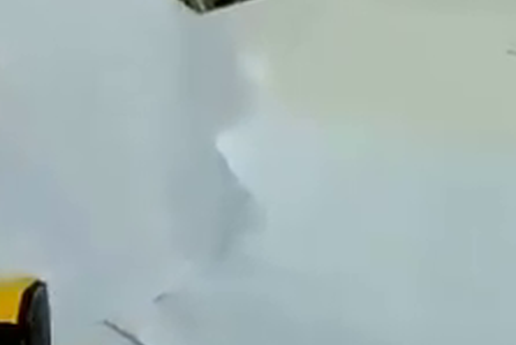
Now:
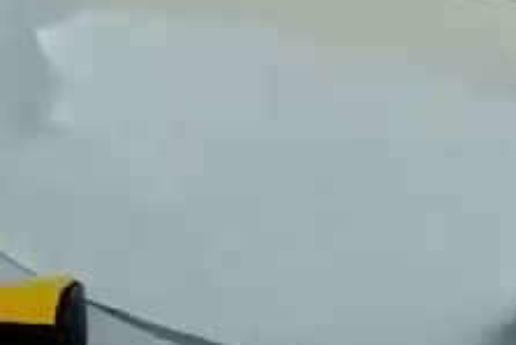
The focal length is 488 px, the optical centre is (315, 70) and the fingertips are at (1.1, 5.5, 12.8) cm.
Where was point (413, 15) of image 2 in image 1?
out of view
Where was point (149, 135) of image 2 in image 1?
[347, 260]
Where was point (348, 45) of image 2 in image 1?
[513, 146]
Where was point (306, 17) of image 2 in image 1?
[467, 111]
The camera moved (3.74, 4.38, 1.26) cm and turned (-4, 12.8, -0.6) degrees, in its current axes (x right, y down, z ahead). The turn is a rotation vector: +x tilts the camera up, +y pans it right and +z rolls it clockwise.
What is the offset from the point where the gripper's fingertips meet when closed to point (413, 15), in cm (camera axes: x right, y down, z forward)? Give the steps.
Same point in image 1: out of view, so can't triangulate
Estimated depth ≈ 34.9 cm
Right of the camera = (x - centre x) * depth / focal length = (413 - 315) * 34.9 / 488 = 7.0 cm
Down from the camera = (y - centre y) * depth / focal length = (15 - 70) * 34.9 / 488 = -3.9 cm
Offset = (right, down, depth) - fingertips = (7.0, -3.9, 34.9) - (1.1, 5.5, 12.8) = (5.9, -9.4, 22.1) cm
Between the fingers? no
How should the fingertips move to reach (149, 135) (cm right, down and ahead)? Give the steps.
Same point in image 1: (347, 260)
Lens distortion: too large to triangulate
Estimated depth ≈ 19.9 cm
Right of the camera ≈ -7.1 cm
Down from the camera ≈ 2.8 cm
Offset = (right, down, depth) - fingertips = (-7.1, 2.8, 19.9) - (1.1, 5.5, 12.8) = (-8.2, -2.7, 7.1) cm
Between the fingers? no
